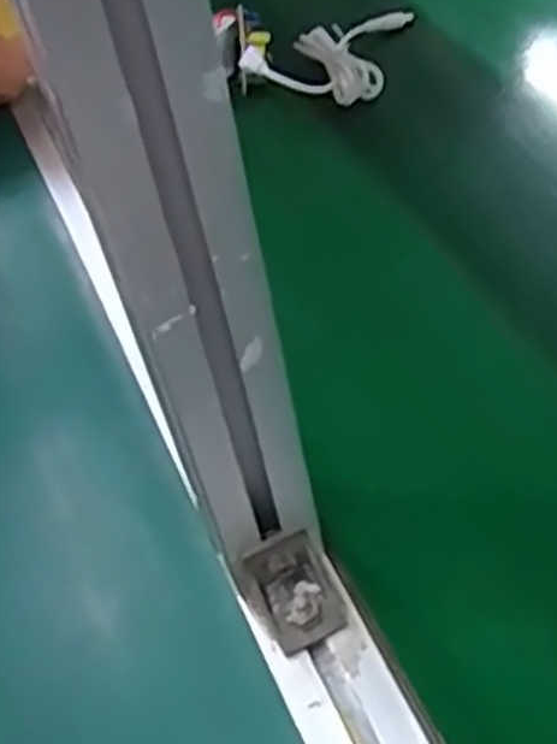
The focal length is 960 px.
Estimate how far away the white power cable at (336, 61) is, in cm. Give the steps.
Opposite edges: (242, 47), (412, 21)
Actual size ≈ 11.6 cm
Size in the image = √((412 - 242)² + (47 - 21)²) = 172 px
Distance from the camera = focal length × actual size / size in the image = 960 × 11.6 / 172 = 64.7 cm
